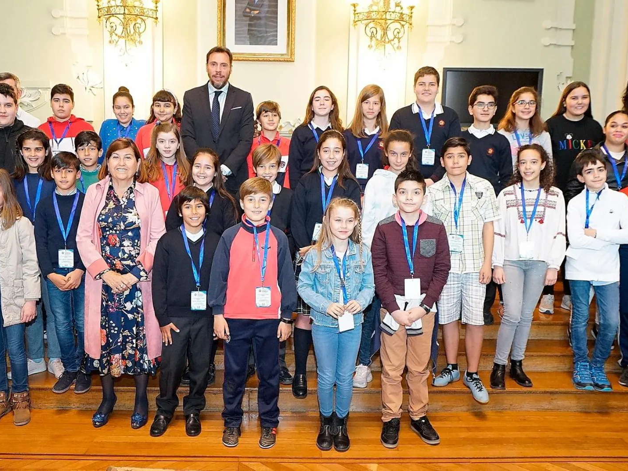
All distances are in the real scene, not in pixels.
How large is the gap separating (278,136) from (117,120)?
139cm

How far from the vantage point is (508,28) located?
261 inches

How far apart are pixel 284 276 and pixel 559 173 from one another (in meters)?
2.46

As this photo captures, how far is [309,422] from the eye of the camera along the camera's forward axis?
3.18 meters

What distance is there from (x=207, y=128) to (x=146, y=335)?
5.33ft

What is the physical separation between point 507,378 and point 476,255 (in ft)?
3.33

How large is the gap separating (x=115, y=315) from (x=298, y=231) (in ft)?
3.82

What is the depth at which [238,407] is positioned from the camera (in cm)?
288

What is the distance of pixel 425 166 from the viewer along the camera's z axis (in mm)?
3696

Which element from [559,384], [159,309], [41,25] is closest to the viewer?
[159,309]

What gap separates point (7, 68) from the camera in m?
6.25

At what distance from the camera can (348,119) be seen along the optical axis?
263 inches

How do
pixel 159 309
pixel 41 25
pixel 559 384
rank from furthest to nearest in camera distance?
pixel 41 25 > pixel 559 384 > pixel 159 309

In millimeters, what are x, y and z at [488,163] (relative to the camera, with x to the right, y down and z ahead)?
(1205, -496, 3648)

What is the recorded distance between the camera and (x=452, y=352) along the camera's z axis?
3368 mm

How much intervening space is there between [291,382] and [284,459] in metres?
0.62

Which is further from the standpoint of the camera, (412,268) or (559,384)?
(559,384)

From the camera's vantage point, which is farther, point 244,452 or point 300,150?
point 300,150

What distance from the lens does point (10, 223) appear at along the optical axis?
2.89 metres

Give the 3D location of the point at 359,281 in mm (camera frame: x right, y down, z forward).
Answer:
(245, 250, 2814)

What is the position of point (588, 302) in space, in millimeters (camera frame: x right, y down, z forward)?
(1778, 436, 3462)

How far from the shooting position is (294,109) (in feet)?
21.5

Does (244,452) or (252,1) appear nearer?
(244,452)
